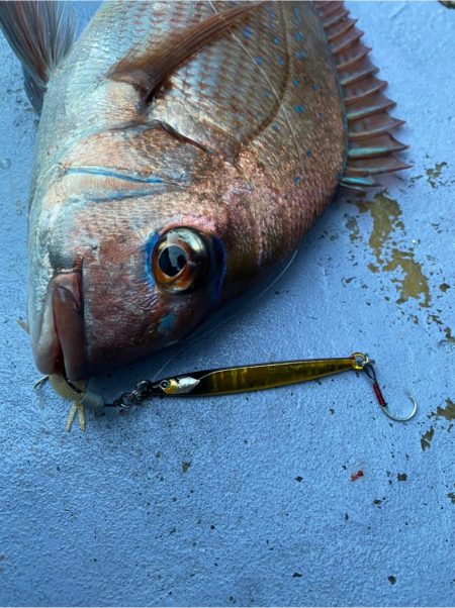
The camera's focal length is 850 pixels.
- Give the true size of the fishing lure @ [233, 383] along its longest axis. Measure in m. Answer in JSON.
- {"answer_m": 0.14}
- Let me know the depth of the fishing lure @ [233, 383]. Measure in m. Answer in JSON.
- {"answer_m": 0.34}
